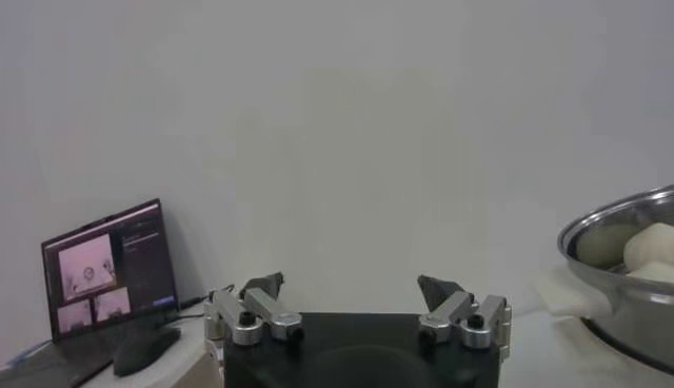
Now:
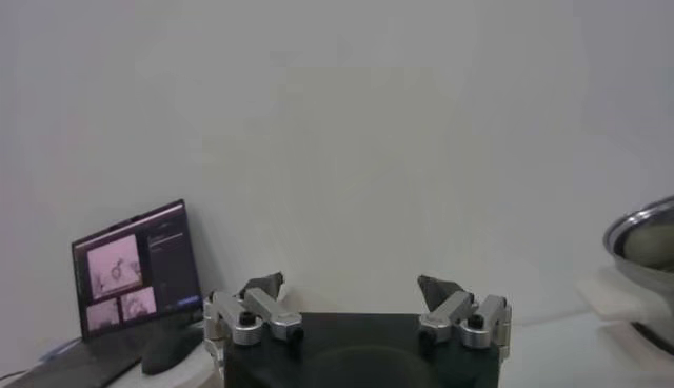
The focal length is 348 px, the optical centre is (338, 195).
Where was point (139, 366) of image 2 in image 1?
[111, 368]
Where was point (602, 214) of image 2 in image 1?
[565, 215]
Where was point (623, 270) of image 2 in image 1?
[574, 270]
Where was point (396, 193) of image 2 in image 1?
[371, 194]
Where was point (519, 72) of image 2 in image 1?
[489, 78]
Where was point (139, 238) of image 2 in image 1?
[113, 238]
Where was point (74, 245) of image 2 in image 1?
[44, 245]
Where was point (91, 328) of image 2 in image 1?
[62, 330]
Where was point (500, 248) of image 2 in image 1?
[471, 247]
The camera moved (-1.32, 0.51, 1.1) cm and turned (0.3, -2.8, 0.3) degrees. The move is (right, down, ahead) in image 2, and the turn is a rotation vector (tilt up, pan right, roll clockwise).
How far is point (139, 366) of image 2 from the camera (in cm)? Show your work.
In image 1: (111, 368)
Lens distortion: small
Corrected for the turn = (111, 368) rotated by (-0.3, 2.8, -0.3) degrees = (135, 366)
Parallax in x = 135 - 139 = -4 px, too small to triangulate
Depth ≈ 53.9 cm
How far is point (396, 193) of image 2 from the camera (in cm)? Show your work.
In image 1: (371, 194)
Lens distortion: small
Corrected for the turn = (371, 194) rotated by (-0.3, 2.8, -0.3) degrees = (388, 196)
Parallax in x = 388 - 396 = -8 px, too small to triangulate
Depth ≈ 67.5 cm
